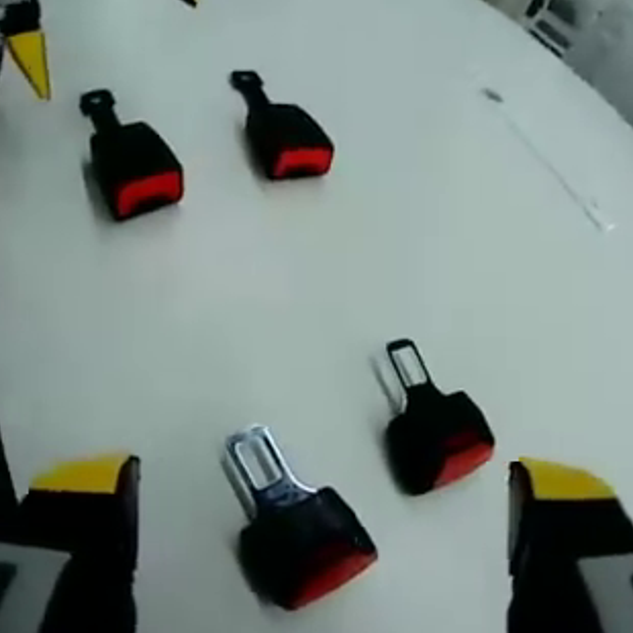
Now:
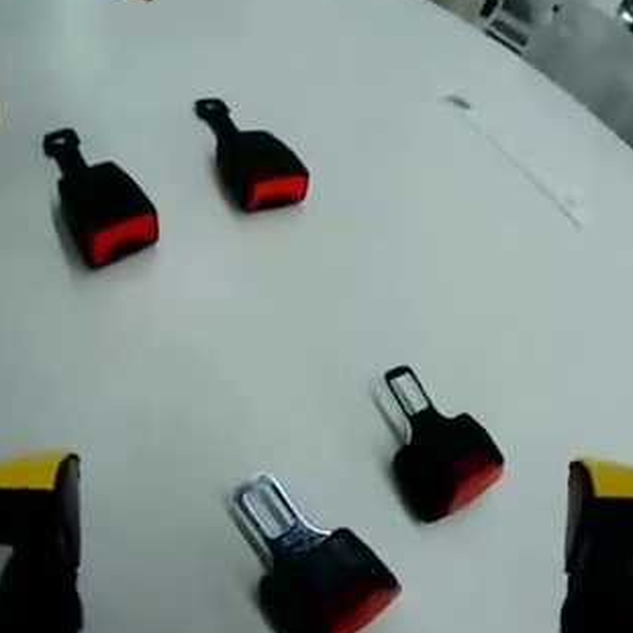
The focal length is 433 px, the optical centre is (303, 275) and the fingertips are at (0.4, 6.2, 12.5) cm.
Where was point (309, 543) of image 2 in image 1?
[293, 498]
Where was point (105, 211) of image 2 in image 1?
[133, 167]
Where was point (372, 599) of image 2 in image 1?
[348, 562]
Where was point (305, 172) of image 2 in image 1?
[330, 146]
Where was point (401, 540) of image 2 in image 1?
[385, 508]
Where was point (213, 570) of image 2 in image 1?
[199, 522]
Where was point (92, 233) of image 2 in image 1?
[120, 188]
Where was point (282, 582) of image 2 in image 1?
[263, 535]
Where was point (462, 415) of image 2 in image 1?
[458, 393]
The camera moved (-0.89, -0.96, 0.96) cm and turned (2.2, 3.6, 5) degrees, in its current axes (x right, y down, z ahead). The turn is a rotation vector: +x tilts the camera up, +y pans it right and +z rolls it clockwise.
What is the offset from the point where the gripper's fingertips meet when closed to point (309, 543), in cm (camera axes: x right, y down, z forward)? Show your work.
Same point in image 1: (293, 498)
Lens distortion: noticeable, but triangulation still works here
With the camera's turn undone = (293, 498) rotated by (-2.2, -3.6, -5) degrees = (286, 521)
Parallax in x = 286 - 309 = -23 px
Pixels from centre = 286 - 303 = -17 px
Depth = (focal length * move right - pixels from centre * move ahead) / parallax = (433 * (-0.89) - (-17) * 0.96) / (-23) = (-385.37 - (-16.32)) / (-23) = -369.05 / (-23) = 16.0 cm
Right of the camera ≈ 0.2 cm
Down from the camera ≈ 11.5 cm
Offset = (right, down, depth) - fingertips = (0.2, 11.5, 16.0) - (0.4, 6.2, 12.5) = (-0.2, 5.3, 3.5) cm
Between the fingers? no
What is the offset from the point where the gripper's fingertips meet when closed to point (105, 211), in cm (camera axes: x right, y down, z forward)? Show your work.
Same point in image 1: (133, 167)
Lens distortion: too large to triangulate
Estimated depth ≈ 22.8 cm
Right of the camera ≈ -11.4 cm
Down from the camera ≈ -3.7 cm
Offset = (right, down, depth) - fingertips = (-11.4, -3.7, 22.8) - (0.4, 6.2, 12.5) = (-11.8, -9.9, 10.3) cm
Between the fingers? no
